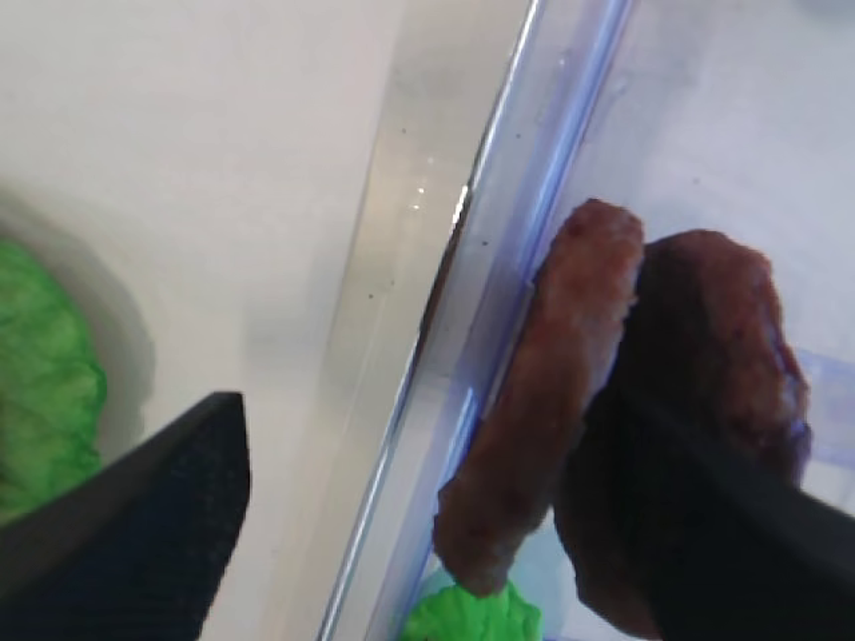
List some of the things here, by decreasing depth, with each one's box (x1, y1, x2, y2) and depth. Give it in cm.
clear plastic container: [335, 0, 855, 641], 19.0 cm
green lettuce: [0, 240, 106, 526], 17.3 cm
brown sausage: [554, 231, 811, 638], 12.5 cm
brown sausage: [433, 200, 644, 596], 11.2 cm

